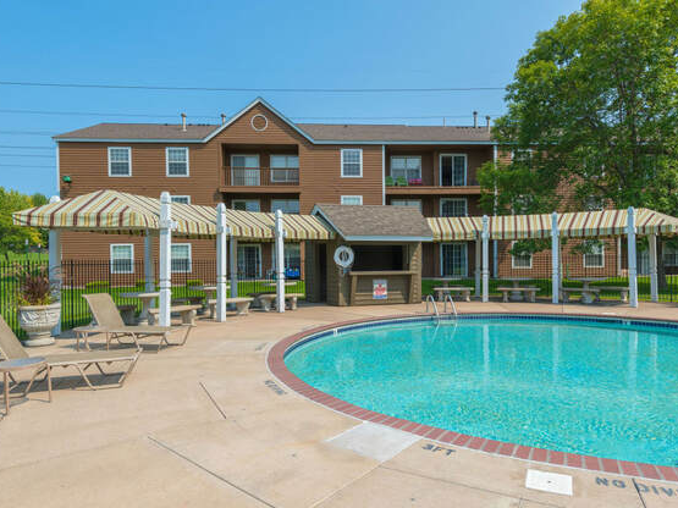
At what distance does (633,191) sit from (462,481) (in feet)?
61.8

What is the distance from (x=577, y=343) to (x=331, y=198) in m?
17.7

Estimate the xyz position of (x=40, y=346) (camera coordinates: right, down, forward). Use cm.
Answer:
(-602, 186, 854)

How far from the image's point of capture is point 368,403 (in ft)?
20.4

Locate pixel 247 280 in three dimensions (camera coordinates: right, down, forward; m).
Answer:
(-5.79, 1.67, 26.39)

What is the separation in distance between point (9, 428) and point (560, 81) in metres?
23.1

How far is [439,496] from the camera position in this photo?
115 inches

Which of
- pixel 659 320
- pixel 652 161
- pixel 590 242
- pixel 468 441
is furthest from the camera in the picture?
pixel 590 242

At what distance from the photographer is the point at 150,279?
504 inches

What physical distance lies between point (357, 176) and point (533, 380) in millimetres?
19939

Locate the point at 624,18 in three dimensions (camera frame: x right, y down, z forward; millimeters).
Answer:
(11751, -9663, 16689)

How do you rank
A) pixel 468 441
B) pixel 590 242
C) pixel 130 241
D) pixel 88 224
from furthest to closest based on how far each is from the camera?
pixel 130 241 > pixel 590 242 > pixel 88 224 > pixel 468 441

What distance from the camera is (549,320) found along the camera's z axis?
13.2 metres

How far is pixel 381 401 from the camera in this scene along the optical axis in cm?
635

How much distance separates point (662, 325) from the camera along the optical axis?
11.6 meters

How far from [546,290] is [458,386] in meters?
16.5

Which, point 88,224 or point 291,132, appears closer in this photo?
point 88,224

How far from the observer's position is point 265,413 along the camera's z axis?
4666 millimetres

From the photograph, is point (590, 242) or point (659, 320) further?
point (590, 242)

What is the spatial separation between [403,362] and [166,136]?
893 inches

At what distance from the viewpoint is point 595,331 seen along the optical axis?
38.7 ft

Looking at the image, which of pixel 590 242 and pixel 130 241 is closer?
pixel 590 242

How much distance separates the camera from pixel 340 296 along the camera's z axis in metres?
15.3
